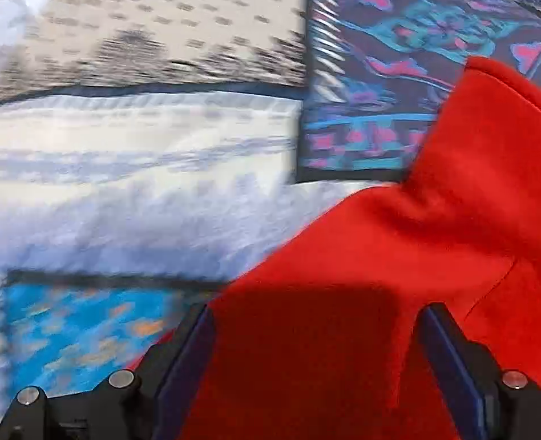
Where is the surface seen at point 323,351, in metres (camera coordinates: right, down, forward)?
(0.019, 0.049, 0.123)

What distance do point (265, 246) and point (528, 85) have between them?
0.12 meters

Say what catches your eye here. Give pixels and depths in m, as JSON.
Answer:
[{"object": "red jacket", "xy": [518, 216], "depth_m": 0.102}]

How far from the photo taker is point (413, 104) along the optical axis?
0.555 ft

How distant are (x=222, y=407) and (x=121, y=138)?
137 mm

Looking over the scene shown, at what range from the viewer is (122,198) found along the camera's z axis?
0.16m

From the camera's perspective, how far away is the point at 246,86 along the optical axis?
0.18 meters

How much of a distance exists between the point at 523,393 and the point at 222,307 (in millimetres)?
106

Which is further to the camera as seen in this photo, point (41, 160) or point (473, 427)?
point (41, 160)

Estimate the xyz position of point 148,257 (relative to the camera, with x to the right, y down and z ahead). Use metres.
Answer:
(-0.054, 0.016, 0.148)

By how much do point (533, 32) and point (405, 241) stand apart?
0.684ft

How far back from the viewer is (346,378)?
0.394 ft

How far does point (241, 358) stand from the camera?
0.13 meters

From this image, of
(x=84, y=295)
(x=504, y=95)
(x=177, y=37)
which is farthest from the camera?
(x=177, y=37)

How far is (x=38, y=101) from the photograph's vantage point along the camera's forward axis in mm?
177

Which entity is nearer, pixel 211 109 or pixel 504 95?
pixel 504 95

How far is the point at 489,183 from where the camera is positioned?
0.10 meters

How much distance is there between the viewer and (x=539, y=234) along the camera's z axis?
3.99 inches
